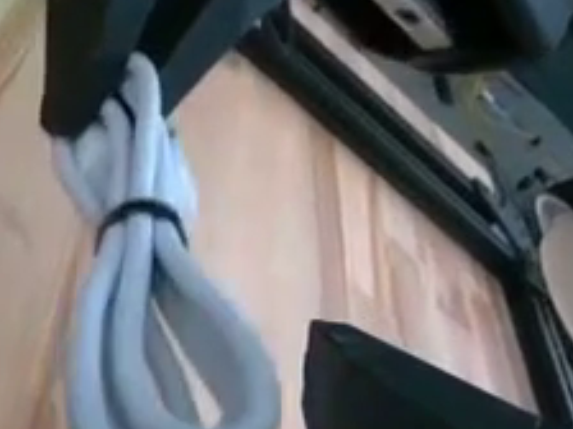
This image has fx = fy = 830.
Query: What is the distance between the camera and the surface at [341, 203]? (Unit: meters)
Result: Approximately 0.553 m.
Query: In this picture, how far from the camera is the surface at [49, 203]? (Unit: meters)
Result: Approximately 0.323 m.
Query: Which of the surface at [129, 356] or the surface at [525, 154] is the shorter distance from the camera?
Result: The surface at [129, 356].
Query: How far is the surface at [251, 271] from me, looking through this camera? (Unit: meters)
Result: Approximately 0.415 m.
Query: What depth would a depth sensor at the camera report for the surface at [149, 412]? (Unit: meters)
Result: Approximately 0.097 m.
